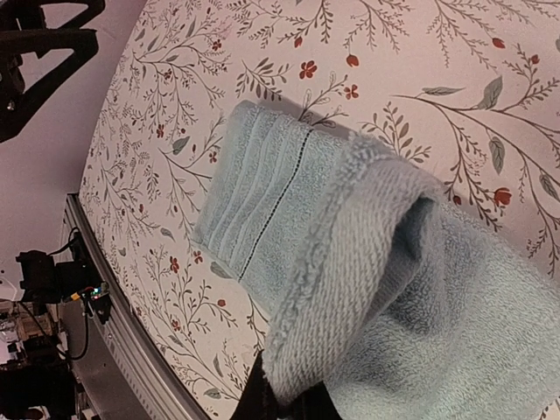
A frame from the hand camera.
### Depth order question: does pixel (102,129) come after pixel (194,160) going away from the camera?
yes

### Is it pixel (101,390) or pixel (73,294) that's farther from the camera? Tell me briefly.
My answer is pixel (101,390).

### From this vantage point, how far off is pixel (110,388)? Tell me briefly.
About 0.482 metres from the camera.

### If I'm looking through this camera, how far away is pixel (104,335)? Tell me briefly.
Estimated at 0.464 metres.

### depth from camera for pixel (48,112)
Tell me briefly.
It's about 0.441 metres away.

